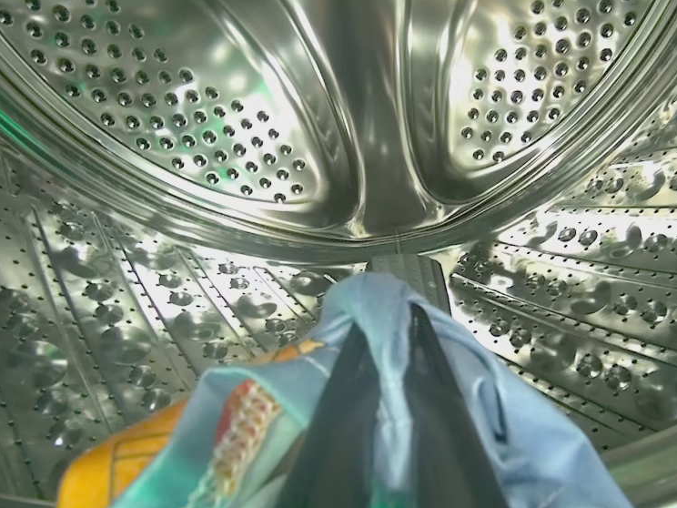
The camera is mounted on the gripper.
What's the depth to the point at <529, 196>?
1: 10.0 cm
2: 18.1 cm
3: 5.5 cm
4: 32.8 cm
4: 32.8 cm
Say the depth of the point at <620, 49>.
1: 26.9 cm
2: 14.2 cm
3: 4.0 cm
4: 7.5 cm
1: 26.9 cm
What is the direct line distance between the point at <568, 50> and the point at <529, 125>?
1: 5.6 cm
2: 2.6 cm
1: 5.6 cm
